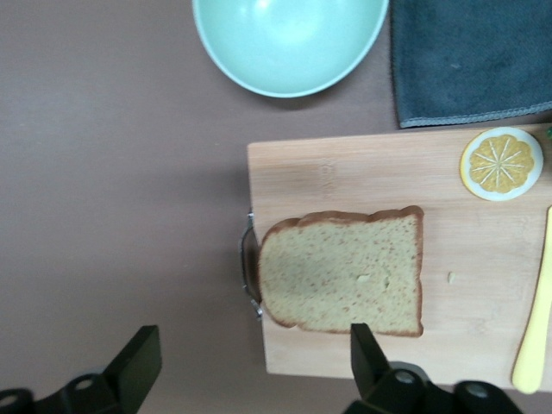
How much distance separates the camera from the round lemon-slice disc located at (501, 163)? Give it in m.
~0.260 metres
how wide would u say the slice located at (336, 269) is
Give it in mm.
~139 millimetres
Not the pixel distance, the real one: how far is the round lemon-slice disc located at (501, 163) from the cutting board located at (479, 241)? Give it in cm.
~6.7 centimetres
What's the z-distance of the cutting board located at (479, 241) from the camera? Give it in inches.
~11.1 inches
